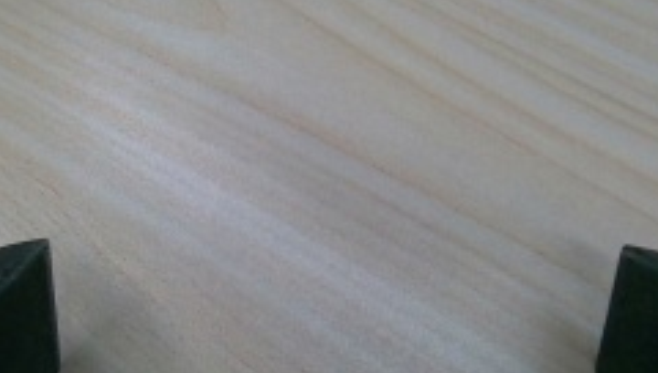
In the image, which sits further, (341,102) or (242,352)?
(341,102)

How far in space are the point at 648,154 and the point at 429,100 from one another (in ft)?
0.146

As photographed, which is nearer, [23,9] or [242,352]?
[242,352]

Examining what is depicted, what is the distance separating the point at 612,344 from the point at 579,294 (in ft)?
0.074

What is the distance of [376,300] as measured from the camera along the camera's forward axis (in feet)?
0.346

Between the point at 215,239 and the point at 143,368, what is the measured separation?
26mm

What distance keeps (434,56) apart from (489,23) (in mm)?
17

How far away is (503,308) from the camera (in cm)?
10.7

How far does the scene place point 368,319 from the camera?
0.339 ft

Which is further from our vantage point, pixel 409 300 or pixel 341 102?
pixel 341 102

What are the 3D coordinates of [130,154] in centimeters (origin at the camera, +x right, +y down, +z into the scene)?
(-4.0, -0.6, 11.6)

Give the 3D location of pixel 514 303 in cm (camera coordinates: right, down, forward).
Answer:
(3.2, 2.1, 10.7)

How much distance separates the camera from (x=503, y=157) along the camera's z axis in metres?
0.123

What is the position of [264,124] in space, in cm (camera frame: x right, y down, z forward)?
(-1.3, -1.3, 12.2)

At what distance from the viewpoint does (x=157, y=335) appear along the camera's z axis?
0.323 ft

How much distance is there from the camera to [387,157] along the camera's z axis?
0.121m

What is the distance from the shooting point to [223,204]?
0.112 metres

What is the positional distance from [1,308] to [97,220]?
0.045 m

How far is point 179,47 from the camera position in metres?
0.131

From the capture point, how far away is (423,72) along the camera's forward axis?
133 millimetres
